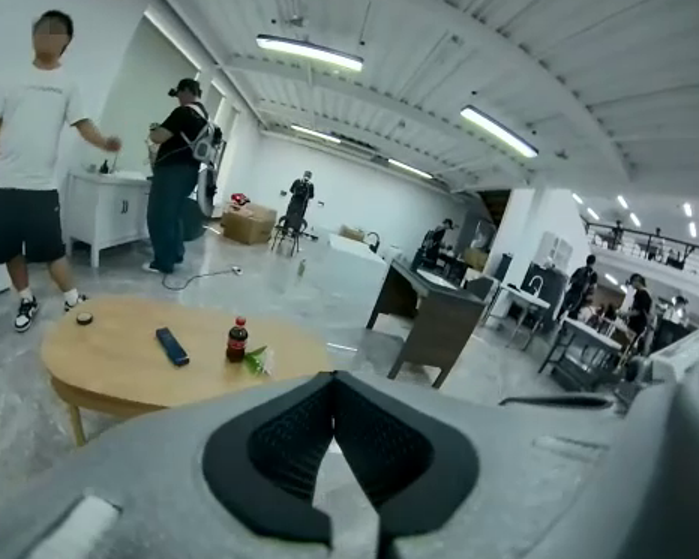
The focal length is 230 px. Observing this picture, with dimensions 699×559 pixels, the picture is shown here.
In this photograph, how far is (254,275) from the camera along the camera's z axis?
259.1 cm

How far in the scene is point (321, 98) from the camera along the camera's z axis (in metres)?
3.383

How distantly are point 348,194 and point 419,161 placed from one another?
71.31 inches

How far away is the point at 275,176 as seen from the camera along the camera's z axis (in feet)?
15.814

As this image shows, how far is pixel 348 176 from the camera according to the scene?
16.208 ft

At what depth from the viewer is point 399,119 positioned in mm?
3441

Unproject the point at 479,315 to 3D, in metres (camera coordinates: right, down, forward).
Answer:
(0.888, 0.255, 1.453)

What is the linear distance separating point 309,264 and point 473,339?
2.735 metres

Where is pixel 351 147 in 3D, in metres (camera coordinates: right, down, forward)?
(0.079, -3.022, 4.713)

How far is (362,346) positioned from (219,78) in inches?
180.77

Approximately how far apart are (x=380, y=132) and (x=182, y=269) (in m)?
4.511

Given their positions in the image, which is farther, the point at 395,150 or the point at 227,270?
the point at 395,150

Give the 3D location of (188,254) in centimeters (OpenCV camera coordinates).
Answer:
(-198.1, -29.2, 240.9)

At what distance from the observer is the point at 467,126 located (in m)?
2.871

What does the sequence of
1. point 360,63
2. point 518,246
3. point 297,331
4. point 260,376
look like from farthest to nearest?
point 518,246
point 360,63
point 297,331
point 260,376

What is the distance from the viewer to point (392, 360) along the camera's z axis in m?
1.857

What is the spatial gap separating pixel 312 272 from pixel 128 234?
244.2 cm

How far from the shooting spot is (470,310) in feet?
4.697

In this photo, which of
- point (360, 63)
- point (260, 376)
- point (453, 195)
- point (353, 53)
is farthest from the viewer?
point (453, 195)

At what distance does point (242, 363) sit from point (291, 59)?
377.7cm

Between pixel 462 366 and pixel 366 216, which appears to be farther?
pixel 366 216

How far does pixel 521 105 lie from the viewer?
1.853m
